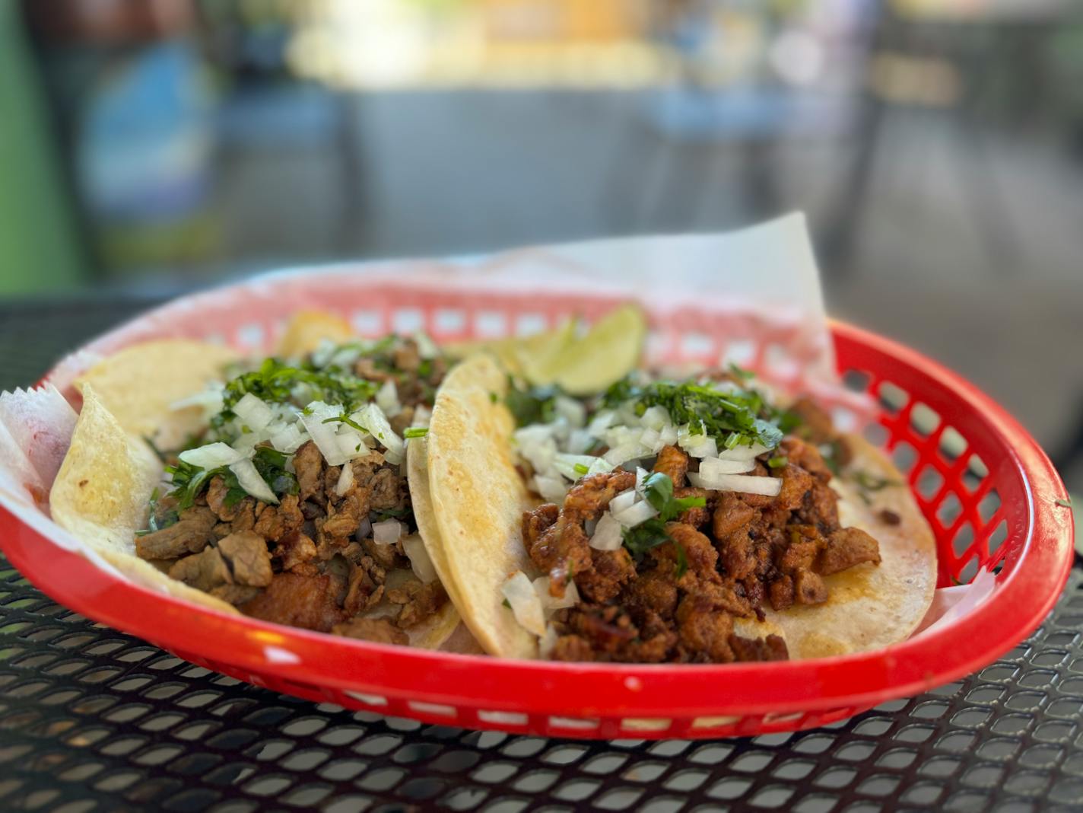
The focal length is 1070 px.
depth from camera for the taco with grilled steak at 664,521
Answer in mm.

226

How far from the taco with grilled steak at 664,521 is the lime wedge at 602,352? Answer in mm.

88

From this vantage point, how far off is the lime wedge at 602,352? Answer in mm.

304

